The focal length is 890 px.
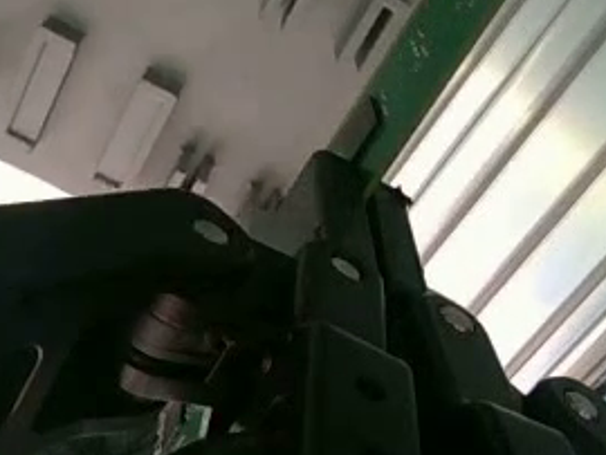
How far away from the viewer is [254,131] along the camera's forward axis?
0.404 m

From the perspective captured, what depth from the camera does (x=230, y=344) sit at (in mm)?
115

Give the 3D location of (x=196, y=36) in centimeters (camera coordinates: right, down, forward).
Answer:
(-4.6, -8.2, 38.4)

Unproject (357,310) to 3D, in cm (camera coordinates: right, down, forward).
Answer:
(0.7, 1.1, 11.7)

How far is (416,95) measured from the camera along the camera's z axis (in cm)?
16.6

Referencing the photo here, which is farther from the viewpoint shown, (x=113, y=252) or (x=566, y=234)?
(x=566, y=234)

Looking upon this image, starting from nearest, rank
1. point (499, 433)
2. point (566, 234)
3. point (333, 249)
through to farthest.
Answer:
point (499, 433), point (333, 249), point (566, 234)

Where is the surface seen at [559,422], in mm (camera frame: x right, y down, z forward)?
(35, 26, 120)

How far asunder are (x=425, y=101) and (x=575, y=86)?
0.255m

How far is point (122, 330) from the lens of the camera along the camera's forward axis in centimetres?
11.1

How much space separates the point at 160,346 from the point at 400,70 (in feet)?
0.265

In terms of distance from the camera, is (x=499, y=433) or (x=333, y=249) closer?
(x=499, y=433)

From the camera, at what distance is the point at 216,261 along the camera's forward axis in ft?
0.378

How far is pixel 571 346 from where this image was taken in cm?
46.3

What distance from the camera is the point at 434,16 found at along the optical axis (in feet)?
0.548

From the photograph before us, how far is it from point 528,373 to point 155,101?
241mm

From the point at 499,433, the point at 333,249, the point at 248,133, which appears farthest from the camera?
the point at 248,133

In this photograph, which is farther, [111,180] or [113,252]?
[111,180]

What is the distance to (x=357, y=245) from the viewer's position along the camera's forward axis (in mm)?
138

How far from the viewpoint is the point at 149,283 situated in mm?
106

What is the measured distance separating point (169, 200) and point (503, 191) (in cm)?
32.4
